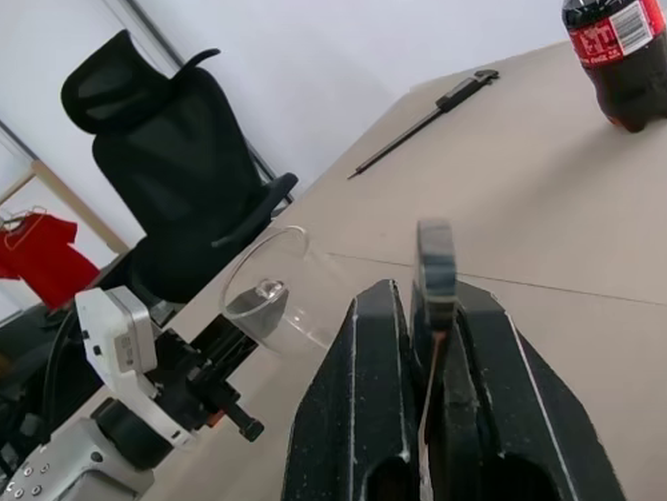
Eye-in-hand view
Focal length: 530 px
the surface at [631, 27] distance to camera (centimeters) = 34.6
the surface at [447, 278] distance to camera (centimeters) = 6.6
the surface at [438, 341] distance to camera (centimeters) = 6.7
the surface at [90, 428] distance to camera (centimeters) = 32.1
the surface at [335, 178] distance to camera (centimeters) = 76.9
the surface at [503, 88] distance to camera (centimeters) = 62.3
